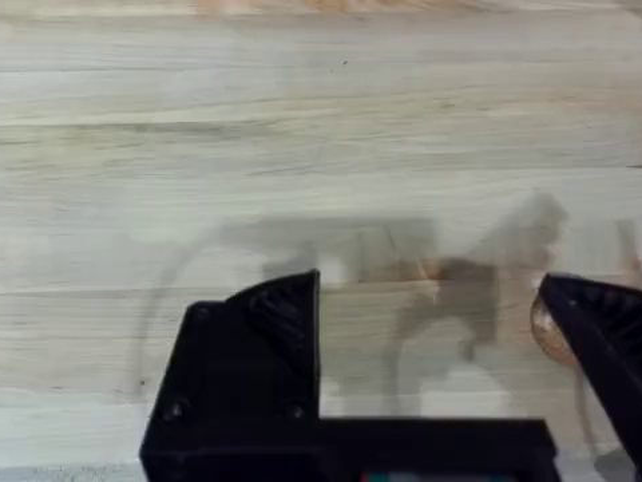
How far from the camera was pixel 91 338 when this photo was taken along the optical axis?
1.290 feet

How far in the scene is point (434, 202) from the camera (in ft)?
1.33

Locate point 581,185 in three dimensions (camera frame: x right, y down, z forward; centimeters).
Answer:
(21.8, -4.7, 40.8)

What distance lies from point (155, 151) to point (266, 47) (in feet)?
0.42

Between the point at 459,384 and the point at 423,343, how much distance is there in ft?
0.15

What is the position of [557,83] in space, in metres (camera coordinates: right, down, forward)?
(0.200, -0.133, 0.414)

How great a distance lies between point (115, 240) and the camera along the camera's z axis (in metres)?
0.40

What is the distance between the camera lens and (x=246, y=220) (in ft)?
1.32

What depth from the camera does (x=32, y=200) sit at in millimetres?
400

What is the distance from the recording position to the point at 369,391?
395 millimetres

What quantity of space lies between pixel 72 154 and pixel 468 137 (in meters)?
0.33

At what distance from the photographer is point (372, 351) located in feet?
1.30

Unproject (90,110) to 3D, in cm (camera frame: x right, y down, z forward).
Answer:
(-19.1, -10.8, 40.6)

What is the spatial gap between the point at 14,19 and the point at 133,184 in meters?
0.17

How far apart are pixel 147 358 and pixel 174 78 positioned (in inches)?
9.11

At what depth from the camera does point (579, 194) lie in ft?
1.34

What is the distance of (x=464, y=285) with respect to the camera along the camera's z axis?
1.317 ft

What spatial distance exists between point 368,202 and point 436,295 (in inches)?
3.73
